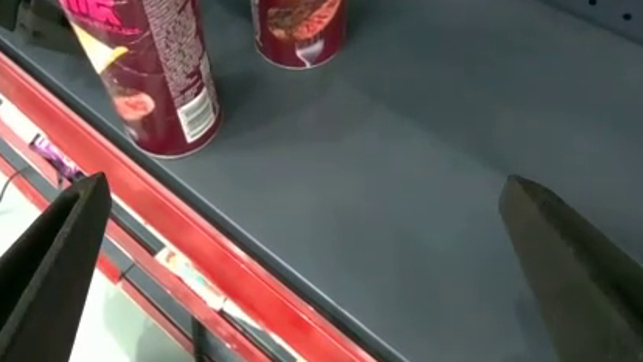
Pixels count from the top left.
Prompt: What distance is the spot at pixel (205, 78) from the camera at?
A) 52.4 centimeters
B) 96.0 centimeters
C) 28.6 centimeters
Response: C) 28.6 centimeters

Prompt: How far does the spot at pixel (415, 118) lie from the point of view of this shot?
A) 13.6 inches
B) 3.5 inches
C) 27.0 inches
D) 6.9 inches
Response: A) 13.6 inches

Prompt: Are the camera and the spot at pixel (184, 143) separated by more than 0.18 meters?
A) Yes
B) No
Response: A) Yes

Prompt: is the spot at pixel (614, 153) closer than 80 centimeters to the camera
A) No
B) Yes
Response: B) Yes

